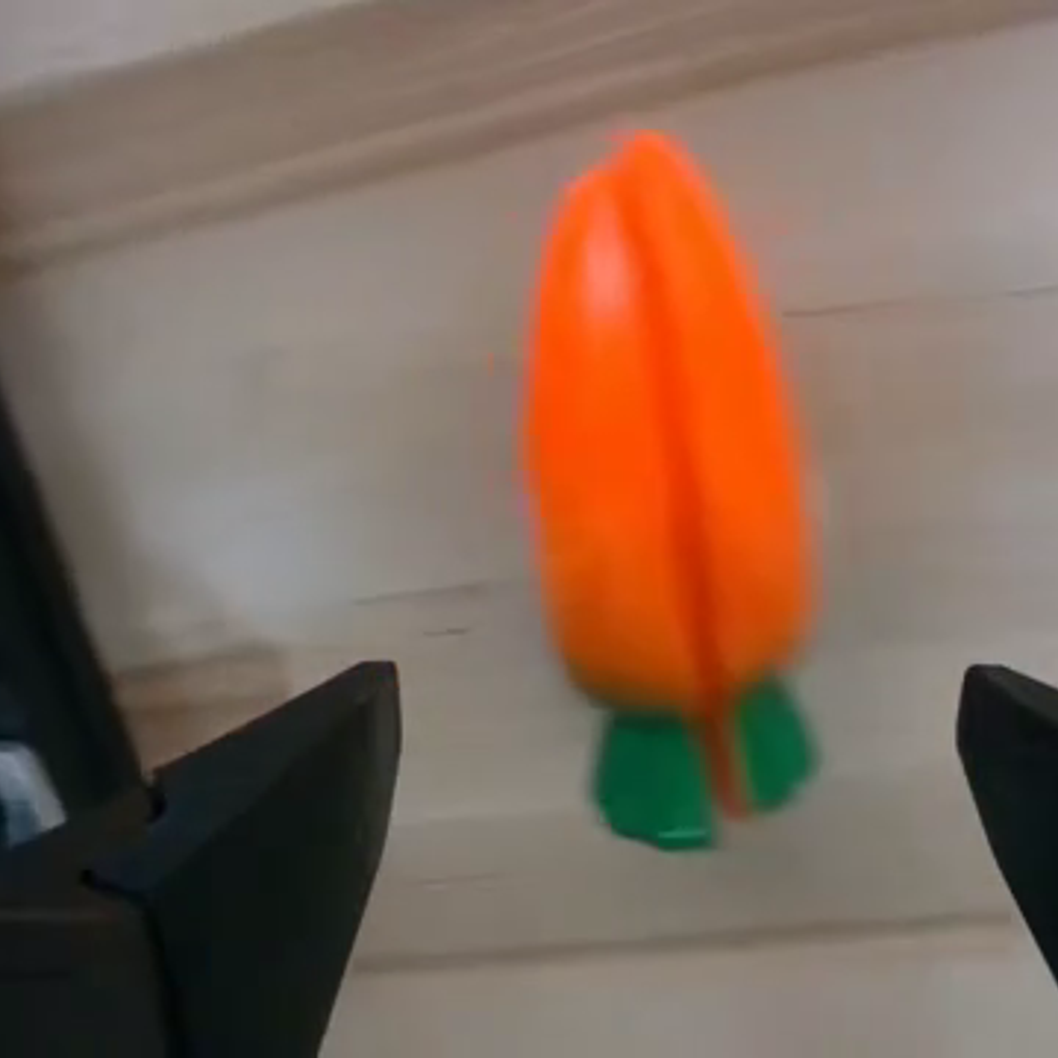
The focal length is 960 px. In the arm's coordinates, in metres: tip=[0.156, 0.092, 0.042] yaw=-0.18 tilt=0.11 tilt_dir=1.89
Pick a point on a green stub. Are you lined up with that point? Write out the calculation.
Green stub: pixel (653, 783)
Spot straight below the gripper: (679, 643)
Offset right in the picture ≈ -0.003 m
Offset up in the picture ≈ -0.023 m
Picture right, in the arm's axes = (cos(yaw), sin(yaw)) = (cos(-0.18), sin(-0.18)) = (0.984, -0.179)
Picture up, in the arm's axes = (-sin(yaw), cos(yaw)) = (0.179, 0.984)
Move = offset right × picture right + offset up × picture up = -0.003 × (0.984, -0.179) + (-0.023) × (0.179, 0.984) = (-0.007, -0.022) m
Goal = tip + move = (0.156, 0.092) + (-0.007, -0.022) = (0.149, 0.070) m
Distance to move = √((-0.007)² + (-0.022)²) = 0.023 m
Lined up (within 0.02 m)? 0.023 ≥ 0.02, so no
